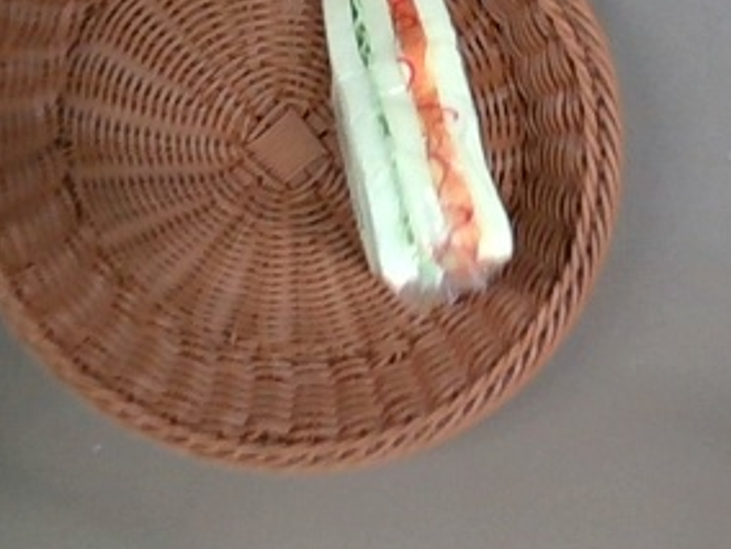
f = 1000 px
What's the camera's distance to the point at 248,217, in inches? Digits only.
18.8
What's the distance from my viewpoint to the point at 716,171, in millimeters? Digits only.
469
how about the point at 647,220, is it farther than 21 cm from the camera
yes
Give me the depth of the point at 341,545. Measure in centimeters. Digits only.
55.4
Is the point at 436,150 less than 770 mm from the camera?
yes
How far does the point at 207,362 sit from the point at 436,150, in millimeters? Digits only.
184
